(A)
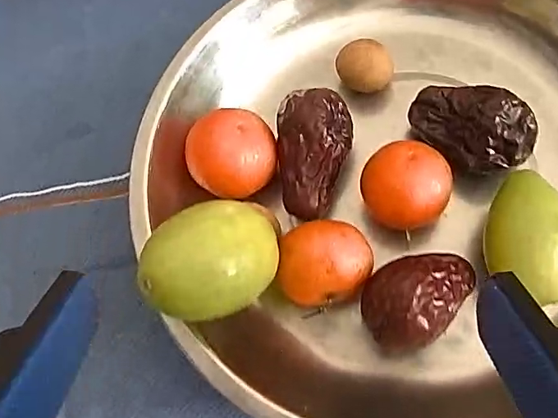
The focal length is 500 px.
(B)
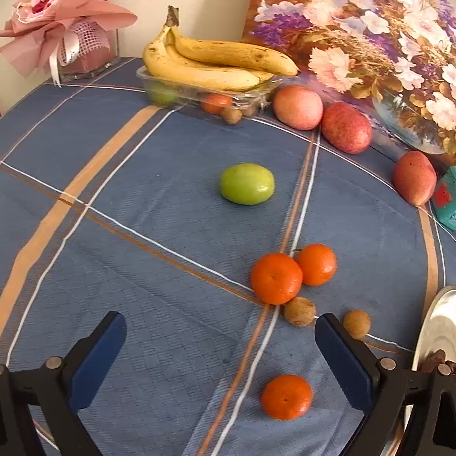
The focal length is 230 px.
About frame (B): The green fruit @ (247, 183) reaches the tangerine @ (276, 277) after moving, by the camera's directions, 2 cm right, 8 cm down and 4 cm back.
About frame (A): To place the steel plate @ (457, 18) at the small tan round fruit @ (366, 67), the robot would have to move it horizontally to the left in the image.
